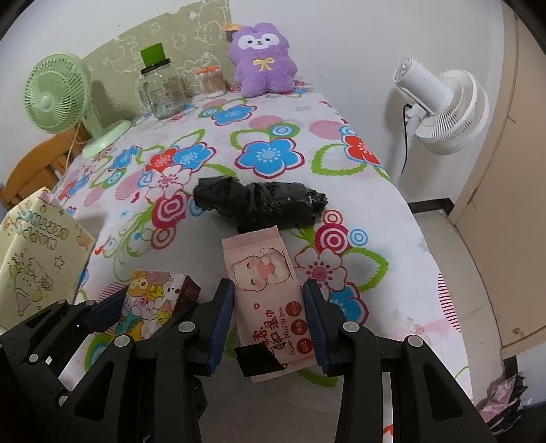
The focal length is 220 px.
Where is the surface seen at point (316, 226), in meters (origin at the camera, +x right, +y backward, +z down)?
(0.035, -0.176, 0.004)

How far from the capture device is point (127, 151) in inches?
13.70

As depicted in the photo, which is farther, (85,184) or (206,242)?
(85,184)

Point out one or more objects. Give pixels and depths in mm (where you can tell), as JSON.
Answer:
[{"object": "purple plush toy", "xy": [263, 63], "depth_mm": 371}, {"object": "pink wipes pack", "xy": [270, 292], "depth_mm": 116}, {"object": "white fan", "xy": [444, 111]}, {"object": "worktop", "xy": [377, 214], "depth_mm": 177}]

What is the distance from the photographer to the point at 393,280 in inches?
5.41

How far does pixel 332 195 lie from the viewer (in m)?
0.198

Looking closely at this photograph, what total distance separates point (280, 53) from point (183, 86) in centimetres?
28.8

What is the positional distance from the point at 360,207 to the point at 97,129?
0.645 metres

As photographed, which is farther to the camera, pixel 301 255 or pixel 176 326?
pixel 301 255

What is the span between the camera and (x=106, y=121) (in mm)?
500

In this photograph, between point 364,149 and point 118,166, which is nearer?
point 364,149

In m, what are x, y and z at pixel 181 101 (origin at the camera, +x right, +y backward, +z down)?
(-0.209, -0.421, -0.282)

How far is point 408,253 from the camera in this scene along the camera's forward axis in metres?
0.149

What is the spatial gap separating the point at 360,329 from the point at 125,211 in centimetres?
26.9

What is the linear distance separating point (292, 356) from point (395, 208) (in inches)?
6.09

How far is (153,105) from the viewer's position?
0.395 metres

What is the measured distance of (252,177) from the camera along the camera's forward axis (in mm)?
228

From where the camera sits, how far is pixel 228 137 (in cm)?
29.7
